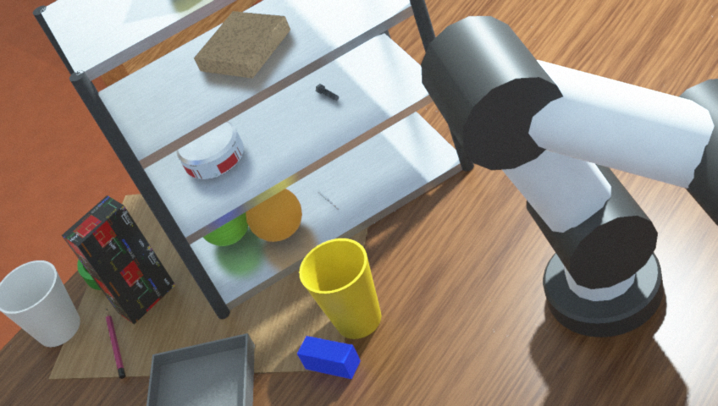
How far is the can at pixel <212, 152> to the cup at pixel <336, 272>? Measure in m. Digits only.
0.23

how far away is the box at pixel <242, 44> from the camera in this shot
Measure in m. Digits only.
1.29

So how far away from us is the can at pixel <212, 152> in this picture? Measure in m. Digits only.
1.36

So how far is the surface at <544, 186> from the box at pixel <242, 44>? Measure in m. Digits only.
0.44

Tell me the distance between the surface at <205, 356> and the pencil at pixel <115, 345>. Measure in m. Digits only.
0.14

